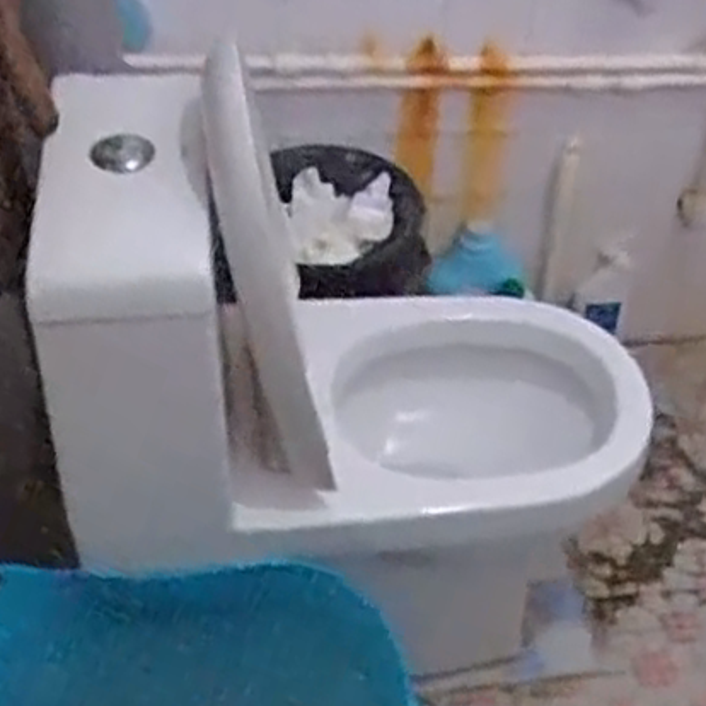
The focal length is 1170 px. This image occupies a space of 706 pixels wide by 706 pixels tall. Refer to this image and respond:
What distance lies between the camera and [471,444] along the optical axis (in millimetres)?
1504

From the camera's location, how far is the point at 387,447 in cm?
151.4

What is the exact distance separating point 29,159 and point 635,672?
102.6 centimetres

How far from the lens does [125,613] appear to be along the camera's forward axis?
1250mm

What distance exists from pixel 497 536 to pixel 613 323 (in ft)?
2.72

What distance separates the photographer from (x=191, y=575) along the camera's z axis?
1245 mm

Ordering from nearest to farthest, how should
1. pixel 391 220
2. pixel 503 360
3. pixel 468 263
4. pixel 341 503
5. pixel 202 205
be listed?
pixel 202 205 → pixel 341 503 → pixel 503 360 → pixel 391 220 → pixel 468 263

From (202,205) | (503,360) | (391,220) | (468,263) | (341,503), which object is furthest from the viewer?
(468,263)

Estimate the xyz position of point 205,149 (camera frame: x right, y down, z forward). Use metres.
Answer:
(-0.132, -0.182, 1.058)

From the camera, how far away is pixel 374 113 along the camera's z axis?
5.512 ft

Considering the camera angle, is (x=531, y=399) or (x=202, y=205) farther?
(x=531, y=399)

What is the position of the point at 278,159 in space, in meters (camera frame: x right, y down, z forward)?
(-0.103, -0.268, 1.637)

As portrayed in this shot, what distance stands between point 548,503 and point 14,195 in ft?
2.09

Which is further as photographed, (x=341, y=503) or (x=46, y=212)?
(x=341, y=503)

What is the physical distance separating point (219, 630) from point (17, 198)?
0.50 metres

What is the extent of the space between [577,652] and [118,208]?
0.89 metres

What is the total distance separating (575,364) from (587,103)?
45.4 cm

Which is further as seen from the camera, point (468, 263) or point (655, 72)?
point (468, 263)

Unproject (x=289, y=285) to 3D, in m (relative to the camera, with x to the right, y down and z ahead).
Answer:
(-0.078, -0.082, 1.440)

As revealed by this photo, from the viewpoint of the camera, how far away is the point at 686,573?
1696 millimetres

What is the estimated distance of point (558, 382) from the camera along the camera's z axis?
4.853 feet

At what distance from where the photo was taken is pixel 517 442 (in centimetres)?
149.3

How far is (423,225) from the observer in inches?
68.86
